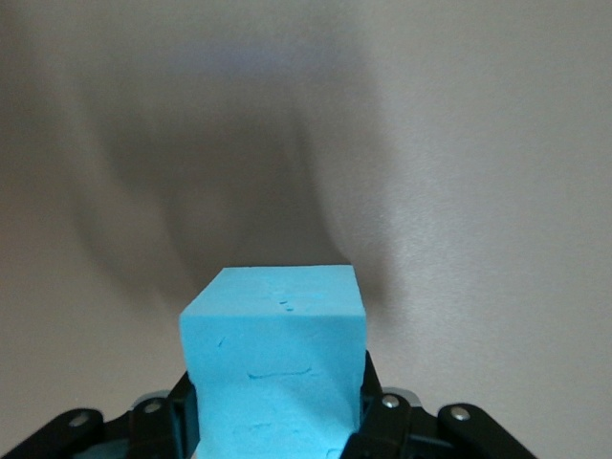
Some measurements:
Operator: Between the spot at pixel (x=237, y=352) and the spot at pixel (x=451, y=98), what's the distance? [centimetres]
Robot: about 13.4 cm
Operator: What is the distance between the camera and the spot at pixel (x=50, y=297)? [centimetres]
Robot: about 18.3 cm
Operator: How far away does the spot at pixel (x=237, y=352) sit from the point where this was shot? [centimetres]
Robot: about 12.3 cm
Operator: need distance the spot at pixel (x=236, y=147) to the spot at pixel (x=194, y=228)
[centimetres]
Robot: about 4.2 cm
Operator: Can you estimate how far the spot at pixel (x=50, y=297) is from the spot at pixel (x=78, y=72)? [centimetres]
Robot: about 10.9 cm
